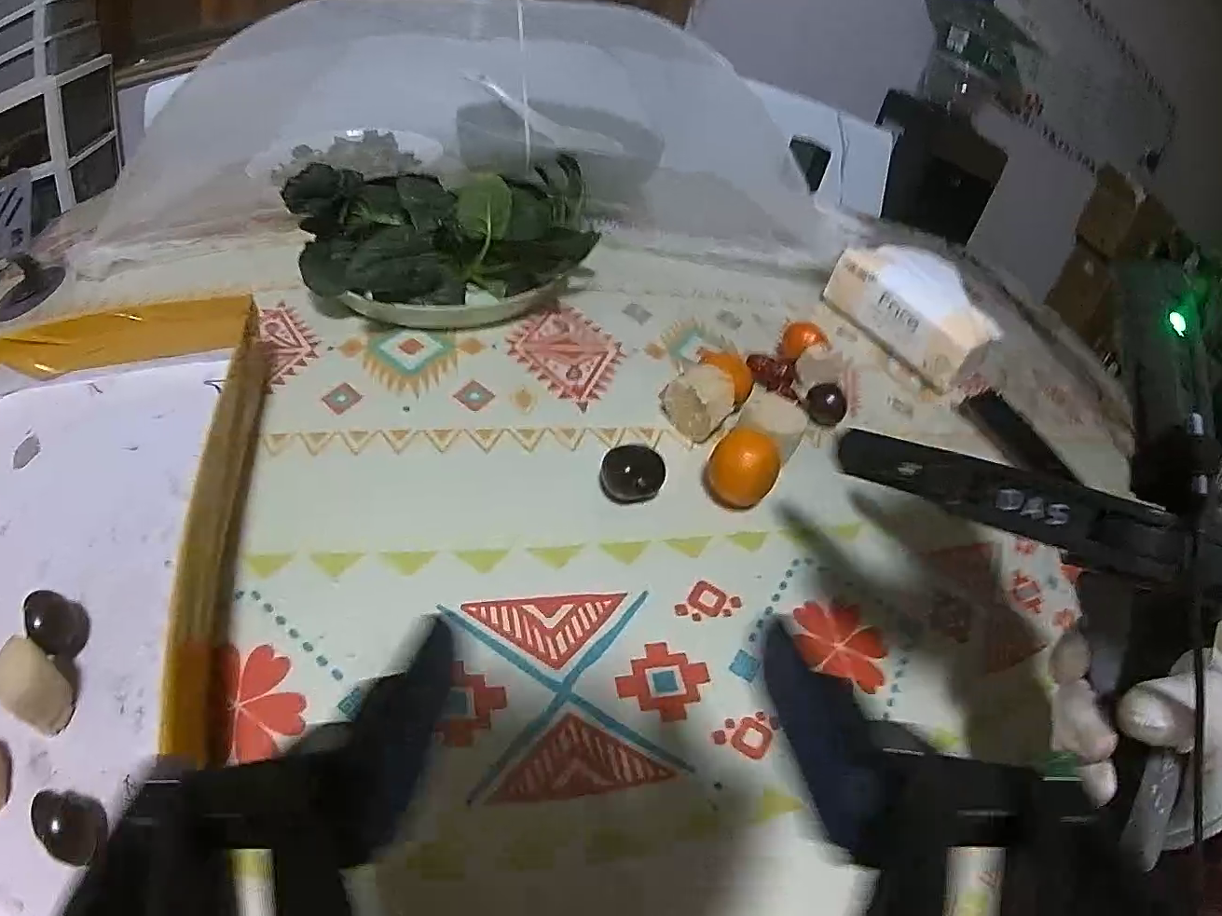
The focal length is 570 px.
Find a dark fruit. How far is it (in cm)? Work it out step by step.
Location: (631, 473)
Endpoints: (598, 474), (665, 474)
Span in pixels = 665 − 598 = 67 px
Real span ≈ 3.0 cm
Distance from the camera = focal length × real span / span in pixels = 570 × 3.0 / 67 = 25.5 cm
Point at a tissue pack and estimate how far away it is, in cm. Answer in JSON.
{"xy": [912, 313], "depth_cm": 39.4}
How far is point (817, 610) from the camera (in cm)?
24.3
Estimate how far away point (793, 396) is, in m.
0.324
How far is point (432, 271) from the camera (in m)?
0.298
